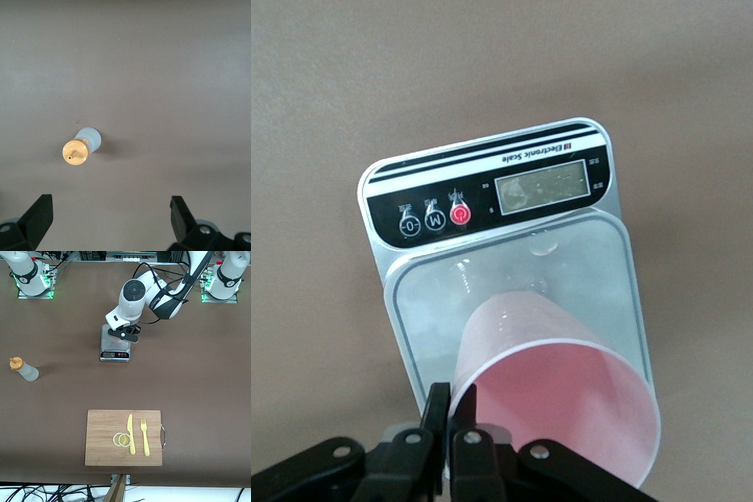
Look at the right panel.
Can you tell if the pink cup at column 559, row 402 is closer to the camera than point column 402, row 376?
yes
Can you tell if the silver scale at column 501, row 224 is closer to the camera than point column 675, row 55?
yes
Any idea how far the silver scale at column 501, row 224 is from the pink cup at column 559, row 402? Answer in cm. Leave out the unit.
9.7
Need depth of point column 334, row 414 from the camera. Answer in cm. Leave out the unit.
26.2
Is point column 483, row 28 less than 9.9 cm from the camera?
no
